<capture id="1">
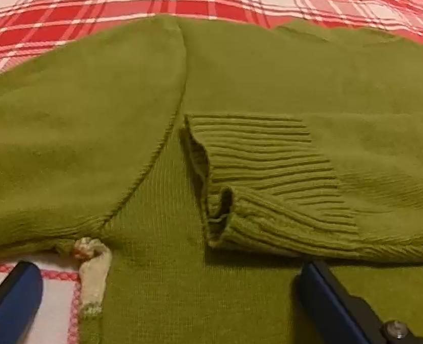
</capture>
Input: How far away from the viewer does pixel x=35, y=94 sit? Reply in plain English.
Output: The distance from the camera to pixel x=35, y=94 is 15.5cm.
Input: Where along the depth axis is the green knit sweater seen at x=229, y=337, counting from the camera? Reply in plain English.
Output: The distance between the camera and the green knit sweater seen at x=229, y=337 comes out to 9.3cm.
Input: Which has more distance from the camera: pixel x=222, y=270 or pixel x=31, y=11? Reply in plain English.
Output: Of pixel x=31, y=11 and pixel x=222, y=270, the more distant from the viewpoint is pixel x=31, y=11.
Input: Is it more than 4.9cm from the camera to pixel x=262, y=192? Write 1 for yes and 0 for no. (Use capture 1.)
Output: 1
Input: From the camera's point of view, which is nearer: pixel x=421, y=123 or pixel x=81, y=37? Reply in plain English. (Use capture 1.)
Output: Measured from the camera, the closer of pixel x=421, y=123 and pixel x=81, y=37 is pixel x=421, y=123.
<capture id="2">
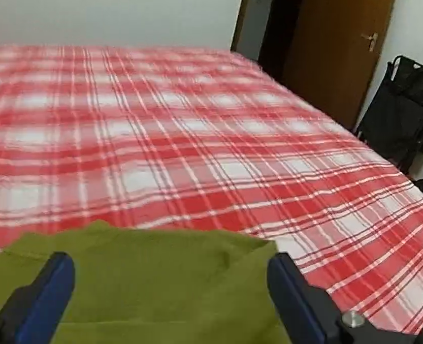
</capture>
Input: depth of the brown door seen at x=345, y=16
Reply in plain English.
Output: Seen from the camera, the brown door seen at x=345, y=16 lies at a depth of 218.5cm.
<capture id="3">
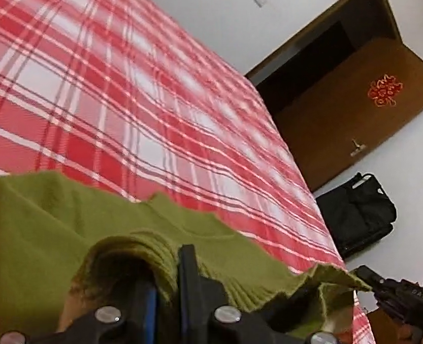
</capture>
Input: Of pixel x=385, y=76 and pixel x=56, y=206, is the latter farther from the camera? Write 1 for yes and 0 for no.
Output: 0
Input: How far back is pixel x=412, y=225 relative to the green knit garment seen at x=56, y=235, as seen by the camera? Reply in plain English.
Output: The additional distance from the camera to pixel x=412, y=225, beyond the green knit garment seen at x=56, y=235, is 179.9cm.
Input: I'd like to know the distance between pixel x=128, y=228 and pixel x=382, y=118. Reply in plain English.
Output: Going straight from pixel x=128, y=228 to pixel x=382, y=118 covers 269.3cm.
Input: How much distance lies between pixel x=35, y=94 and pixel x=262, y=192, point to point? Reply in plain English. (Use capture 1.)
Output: As the crow flies, pixel x=35, y=94 to pixel x=262, y=192 is 13.8cm.
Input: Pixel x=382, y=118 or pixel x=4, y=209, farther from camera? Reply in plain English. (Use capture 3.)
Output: Of pixel x=382, y=118 and pixel x=4, y=209, the more distant from the viewpoint is pixel x=382, y=118.
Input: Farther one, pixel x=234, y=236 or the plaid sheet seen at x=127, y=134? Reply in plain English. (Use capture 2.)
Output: Of pixel x=234, y=236 and the plaid sheet seen at x=127, y=134, the more remote from the camera is the plaid sheet seen at x=127, y=134.
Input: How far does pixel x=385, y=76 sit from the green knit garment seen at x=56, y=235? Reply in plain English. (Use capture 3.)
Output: The segment joining the green knit garment seen at x=56, y=235 and pixel x=385, y=76 has a length of 302.8cm.
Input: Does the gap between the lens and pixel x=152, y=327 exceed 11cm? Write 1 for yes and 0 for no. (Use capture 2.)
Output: 1
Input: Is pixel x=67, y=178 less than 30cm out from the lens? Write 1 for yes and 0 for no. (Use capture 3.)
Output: 1
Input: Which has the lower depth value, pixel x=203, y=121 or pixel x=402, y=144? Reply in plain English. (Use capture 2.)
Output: Of pixel x=203, y=121 and pixel x=402, y=144, the shallower in depth is pixel x=203, y=121.
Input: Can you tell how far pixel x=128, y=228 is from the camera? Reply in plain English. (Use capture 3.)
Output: Pixel x=128, y=228 has a depth from the camera of 24.9cm.
